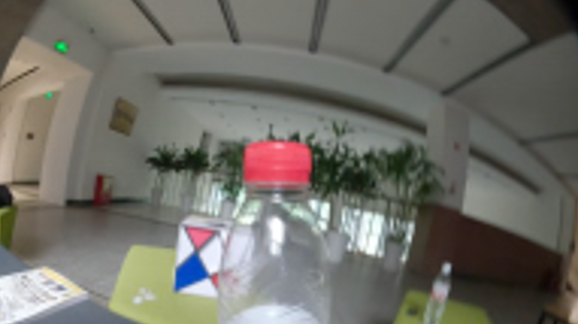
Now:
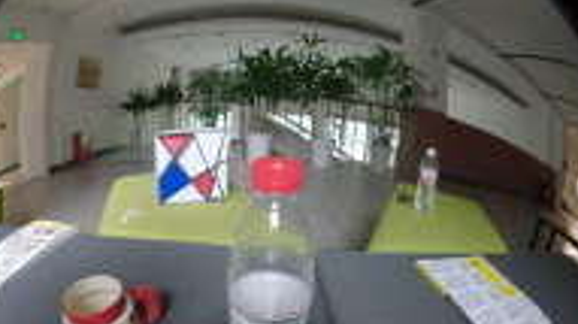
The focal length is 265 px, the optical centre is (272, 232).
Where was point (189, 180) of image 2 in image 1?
[207, 274]
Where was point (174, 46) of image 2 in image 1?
[208, 112]
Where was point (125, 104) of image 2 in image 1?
[152, 159]
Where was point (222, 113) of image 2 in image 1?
[244, 190]
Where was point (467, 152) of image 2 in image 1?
[478, 249]
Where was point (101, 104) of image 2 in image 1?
[129, 152]
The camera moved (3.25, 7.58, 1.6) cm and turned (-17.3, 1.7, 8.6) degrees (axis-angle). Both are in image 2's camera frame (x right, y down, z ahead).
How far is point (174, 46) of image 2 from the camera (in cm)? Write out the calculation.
In image 1: (208, 112)
Lens distortion: too large to triangulate
Depth ≈ 552.1 cm
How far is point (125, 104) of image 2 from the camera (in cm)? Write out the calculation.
In image 1: (152, 159)
Lens distortion: too large to triangulate
Depth ≈ 484.5 cm
